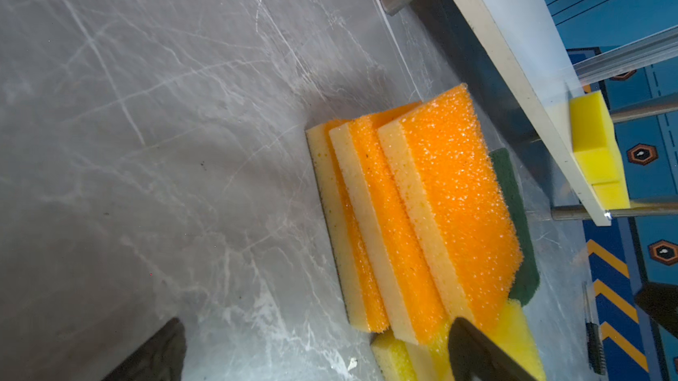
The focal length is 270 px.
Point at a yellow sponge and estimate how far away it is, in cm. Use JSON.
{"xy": [594, 145], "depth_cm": 31.6}
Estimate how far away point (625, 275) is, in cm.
58.6
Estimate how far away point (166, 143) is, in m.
0.12
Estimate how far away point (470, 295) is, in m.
0.14
